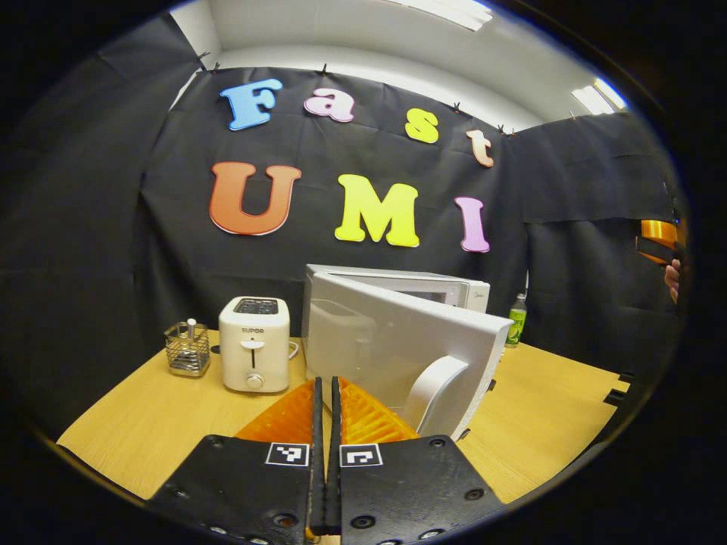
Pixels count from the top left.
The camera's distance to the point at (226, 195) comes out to 27 inches.
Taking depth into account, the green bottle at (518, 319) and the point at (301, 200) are 35 inches apart.
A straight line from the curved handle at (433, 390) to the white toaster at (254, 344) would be 12 inches long.
